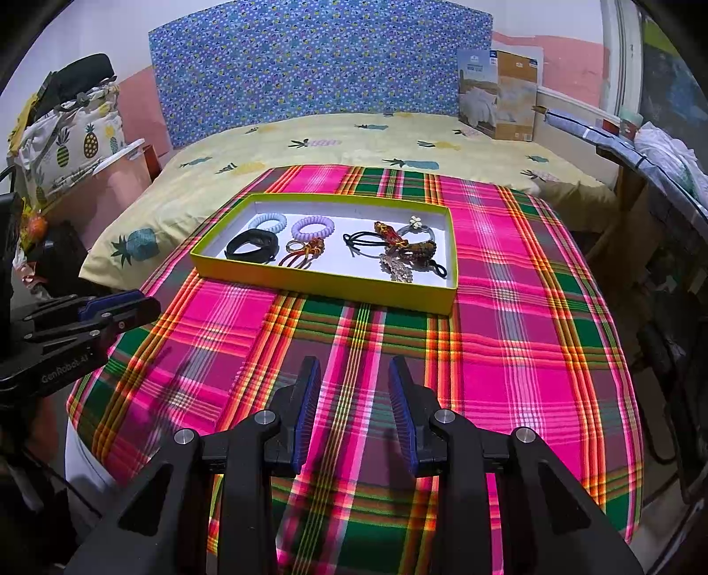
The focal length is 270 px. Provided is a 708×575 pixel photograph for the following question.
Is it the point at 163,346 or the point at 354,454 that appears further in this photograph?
the point at 163,346

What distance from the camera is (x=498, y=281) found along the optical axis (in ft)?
0.872

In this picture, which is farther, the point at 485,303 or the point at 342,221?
the point at 342,221

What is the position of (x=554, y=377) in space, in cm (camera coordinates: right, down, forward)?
(17.8, 7.1, 18.3)

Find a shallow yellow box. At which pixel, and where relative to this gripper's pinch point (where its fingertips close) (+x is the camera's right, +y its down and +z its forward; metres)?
(323, 281), offset (-0.026, -0.050, 0.110)

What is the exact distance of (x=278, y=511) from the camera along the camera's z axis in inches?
5.01

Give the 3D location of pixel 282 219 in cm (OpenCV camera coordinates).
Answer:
(-9.4, -10.5, 35.0)

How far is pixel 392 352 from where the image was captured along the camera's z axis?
214mm

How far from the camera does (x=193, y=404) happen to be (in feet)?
0.586

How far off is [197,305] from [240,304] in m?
0.054

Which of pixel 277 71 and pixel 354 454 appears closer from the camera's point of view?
pixel 354 454

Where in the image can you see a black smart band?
[252,246]

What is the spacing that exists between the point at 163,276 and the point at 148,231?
40.4 cm

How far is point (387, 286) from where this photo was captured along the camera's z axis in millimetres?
227

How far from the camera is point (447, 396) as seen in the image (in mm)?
184

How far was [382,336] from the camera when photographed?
0.226 meters

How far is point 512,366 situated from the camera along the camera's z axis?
0.196 meters

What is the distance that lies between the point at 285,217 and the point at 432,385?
28.2cm

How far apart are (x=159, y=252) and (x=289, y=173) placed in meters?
0.402
